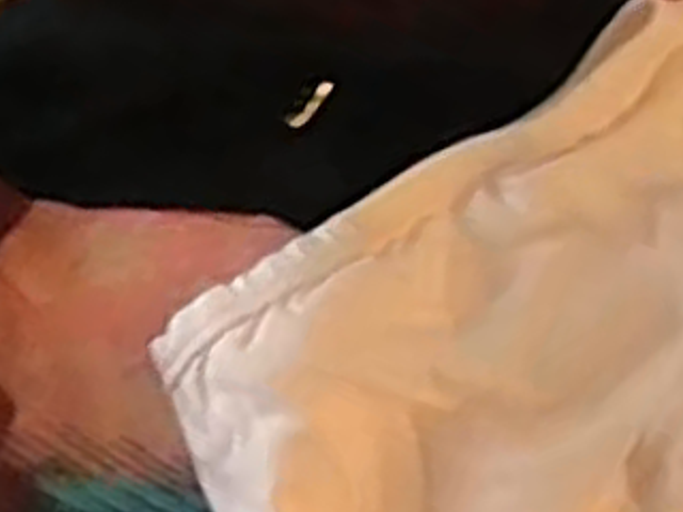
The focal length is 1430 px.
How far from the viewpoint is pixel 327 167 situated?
19.69 inches

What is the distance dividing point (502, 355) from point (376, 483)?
57mm

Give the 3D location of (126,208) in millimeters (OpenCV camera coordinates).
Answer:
(-74, -17, 495)

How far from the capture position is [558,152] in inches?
18.77

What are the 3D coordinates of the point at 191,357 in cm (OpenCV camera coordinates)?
(-4.8, 3.2, 45.3)

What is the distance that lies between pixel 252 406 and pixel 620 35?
16.6cm

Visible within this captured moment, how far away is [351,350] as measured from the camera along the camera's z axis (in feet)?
1.462

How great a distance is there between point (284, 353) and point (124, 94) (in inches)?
4.45

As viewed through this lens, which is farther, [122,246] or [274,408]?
[122,246]

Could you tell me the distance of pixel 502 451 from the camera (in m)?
0.449

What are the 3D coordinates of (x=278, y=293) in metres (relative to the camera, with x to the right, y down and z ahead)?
(-0.020, 0.012, 0.453)

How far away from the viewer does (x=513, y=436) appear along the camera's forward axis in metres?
0.448

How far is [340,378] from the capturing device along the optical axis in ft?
1.449

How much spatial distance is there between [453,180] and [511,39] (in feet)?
0.180

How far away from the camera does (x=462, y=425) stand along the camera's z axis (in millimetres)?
454

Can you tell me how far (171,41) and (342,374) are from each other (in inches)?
5.26

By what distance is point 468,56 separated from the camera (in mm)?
492

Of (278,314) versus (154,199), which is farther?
(154,199)

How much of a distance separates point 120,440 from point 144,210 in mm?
79

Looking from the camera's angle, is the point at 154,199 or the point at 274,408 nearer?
the point at 274,408

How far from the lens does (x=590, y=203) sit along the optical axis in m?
0.476
